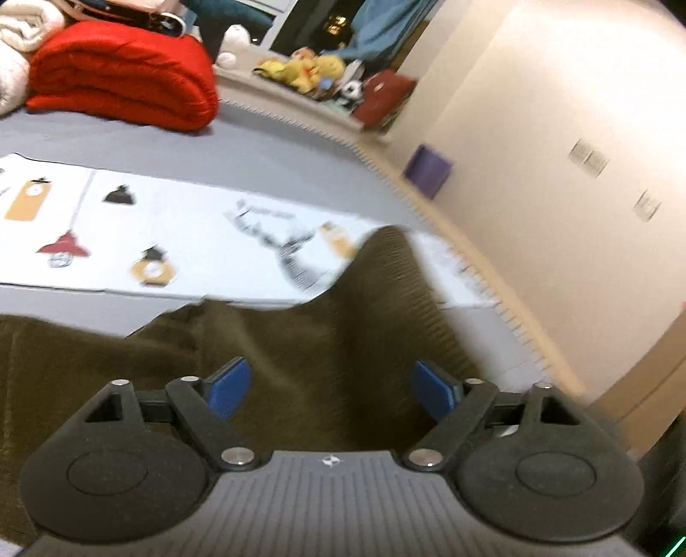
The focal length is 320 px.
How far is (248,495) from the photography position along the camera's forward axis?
4.9 cm

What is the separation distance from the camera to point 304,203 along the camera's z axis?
0.74 m

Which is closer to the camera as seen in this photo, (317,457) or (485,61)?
(317,457)

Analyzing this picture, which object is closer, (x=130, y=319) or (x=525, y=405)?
(x=525, y=405)

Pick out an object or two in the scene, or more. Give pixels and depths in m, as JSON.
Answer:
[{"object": "white printed runner", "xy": [193, 240], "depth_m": 0.455}, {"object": "wall", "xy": [558, 172], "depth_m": 1.091}, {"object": "grey bed", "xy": [279, 146], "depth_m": 1.003}]

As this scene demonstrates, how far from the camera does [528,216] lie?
120.6cm

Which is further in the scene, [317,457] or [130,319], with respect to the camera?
[130,319]

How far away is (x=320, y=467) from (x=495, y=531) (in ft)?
0.12

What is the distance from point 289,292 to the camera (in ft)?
1.58

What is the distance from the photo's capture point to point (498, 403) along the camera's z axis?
0.09 m

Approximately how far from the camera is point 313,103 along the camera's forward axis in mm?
1327

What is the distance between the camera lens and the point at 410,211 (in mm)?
1172

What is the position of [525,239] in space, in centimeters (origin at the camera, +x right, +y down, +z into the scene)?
(82.6, -20.8, 122.2)

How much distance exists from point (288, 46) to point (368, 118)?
3.204ft

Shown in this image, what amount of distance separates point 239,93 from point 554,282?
5.096ft

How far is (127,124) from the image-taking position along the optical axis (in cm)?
62.5

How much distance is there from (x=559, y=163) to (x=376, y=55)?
48.35 inches

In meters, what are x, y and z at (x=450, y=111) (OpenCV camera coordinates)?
(0.636, -0.978, 1.512)
